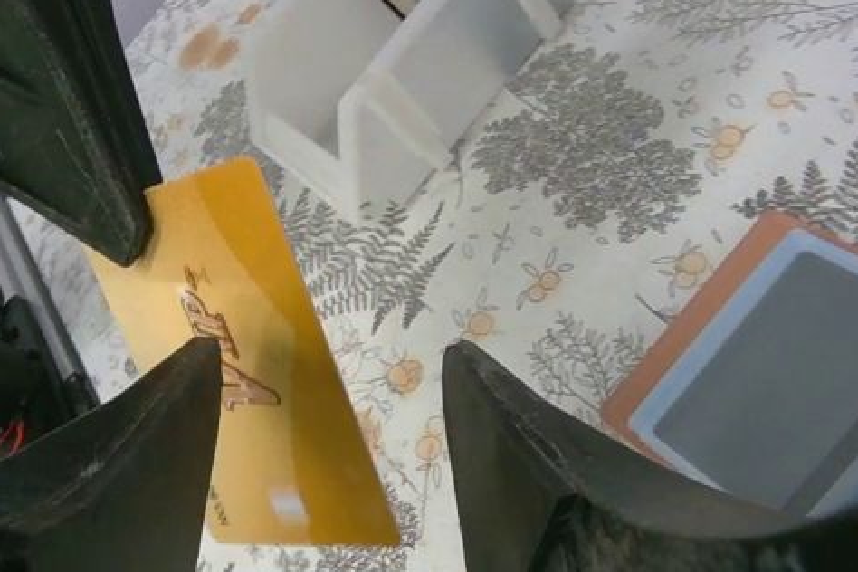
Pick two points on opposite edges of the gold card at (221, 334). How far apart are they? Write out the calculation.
Real size ≈ 8.1 cm
Opposite edges: (163, 185), (302, 541)
Size in pixels = √((302 − 163)² + (541 − 185)²) = 382 px
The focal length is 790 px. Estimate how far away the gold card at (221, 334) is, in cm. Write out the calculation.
Distance from the camera = focal length × real size / size in pixels = 790 × 8.1 / 382 = 16.8 cm
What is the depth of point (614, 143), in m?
0.36
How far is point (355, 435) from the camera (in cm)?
15.6
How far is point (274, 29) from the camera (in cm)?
44.8
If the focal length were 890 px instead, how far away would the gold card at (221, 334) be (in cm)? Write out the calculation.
Distance from the camera = focal length × real size / size in pixels = 890 × 8.1 / 382 = 18.9 cm
